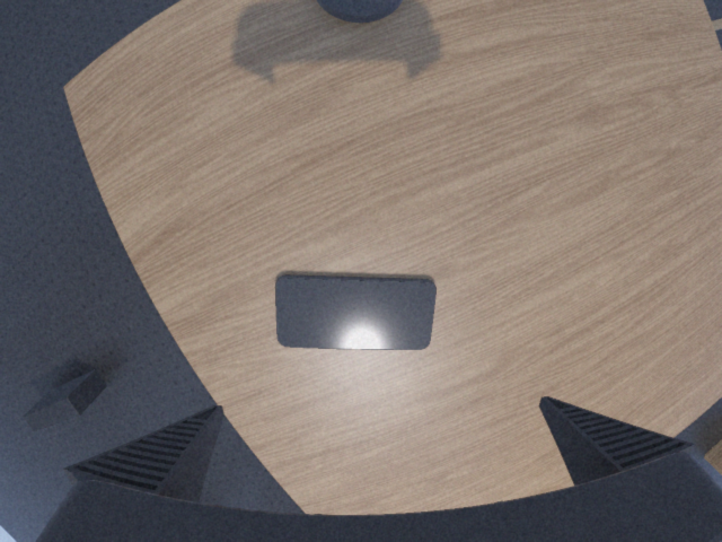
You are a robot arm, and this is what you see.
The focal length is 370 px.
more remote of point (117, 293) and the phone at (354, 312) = point (117, 293)
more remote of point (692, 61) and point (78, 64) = point (78, 64)
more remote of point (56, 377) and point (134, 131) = point (56, 377)
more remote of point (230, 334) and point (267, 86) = point (230, 334)
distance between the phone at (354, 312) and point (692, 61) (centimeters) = 56.4
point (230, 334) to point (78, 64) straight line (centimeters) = 136.4
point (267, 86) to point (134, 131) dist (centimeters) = 14.5
